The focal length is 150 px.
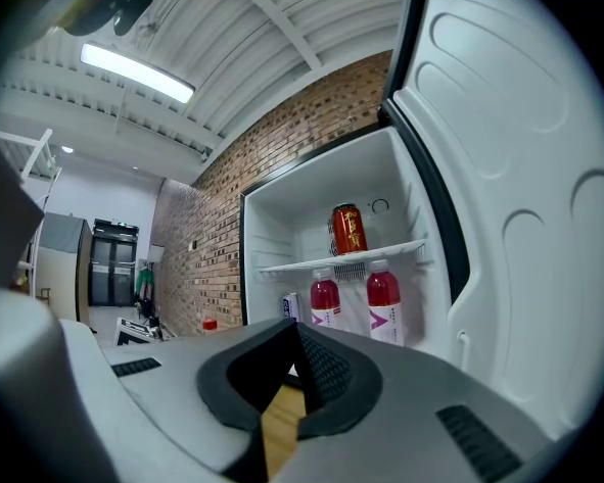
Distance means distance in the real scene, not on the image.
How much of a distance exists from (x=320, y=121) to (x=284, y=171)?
0.78 metres

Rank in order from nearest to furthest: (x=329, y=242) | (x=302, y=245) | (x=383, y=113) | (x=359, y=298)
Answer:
(x=383, y=113) → (x=359, y=298) → (x=329, y=242) → (x=302, y=245)

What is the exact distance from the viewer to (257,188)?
1.234ft

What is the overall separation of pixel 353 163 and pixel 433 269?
247 mm

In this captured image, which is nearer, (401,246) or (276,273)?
(401,246)

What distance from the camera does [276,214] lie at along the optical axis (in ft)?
1.58

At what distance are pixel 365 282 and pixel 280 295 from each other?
0.23m

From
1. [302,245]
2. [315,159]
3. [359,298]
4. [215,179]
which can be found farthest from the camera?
[215,179]

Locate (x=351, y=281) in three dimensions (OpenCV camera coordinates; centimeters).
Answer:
(13.6, 11.1, 41.1)

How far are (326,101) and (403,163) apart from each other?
1.00 m

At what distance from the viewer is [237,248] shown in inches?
42.22

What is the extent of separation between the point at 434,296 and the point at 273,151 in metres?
1.17

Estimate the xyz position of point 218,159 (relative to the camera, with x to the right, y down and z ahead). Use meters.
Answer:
(-0.966, -0.949, 1.544)

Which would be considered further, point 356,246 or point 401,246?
point 356,246

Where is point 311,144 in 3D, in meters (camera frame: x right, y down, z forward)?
(0.054, -0.576, 0.832)

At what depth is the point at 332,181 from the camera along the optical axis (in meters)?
0.35

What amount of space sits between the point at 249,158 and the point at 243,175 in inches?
5.92

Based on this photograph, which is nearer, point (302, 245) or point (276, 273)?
point (276, 273)

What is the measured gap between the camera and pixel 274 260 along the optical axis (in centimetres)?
43.0

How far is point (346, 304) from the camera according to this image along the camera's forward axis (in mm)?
407

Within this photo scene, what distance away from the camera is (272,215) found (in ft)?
1.53

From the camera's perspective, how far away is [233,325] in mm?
1002

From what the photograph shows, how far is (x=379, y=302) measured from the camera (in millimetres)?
256
